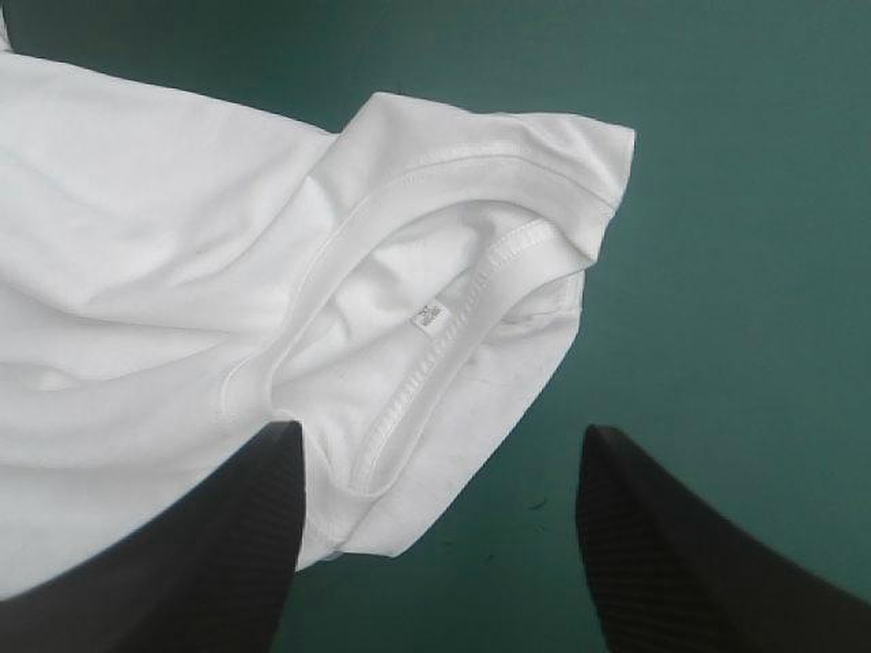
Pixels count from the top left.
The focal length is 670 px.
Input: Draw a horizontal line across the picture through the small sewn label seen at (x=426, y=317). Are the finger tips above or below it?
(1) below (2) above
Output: 1
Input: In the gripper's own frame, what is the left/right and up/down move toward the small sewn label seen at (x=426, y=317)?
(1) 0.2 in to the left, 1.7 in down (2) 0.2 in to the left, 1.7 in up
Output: 1
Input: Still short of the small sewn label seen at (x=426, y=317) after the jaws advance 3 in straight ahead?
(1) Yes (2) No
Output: 1
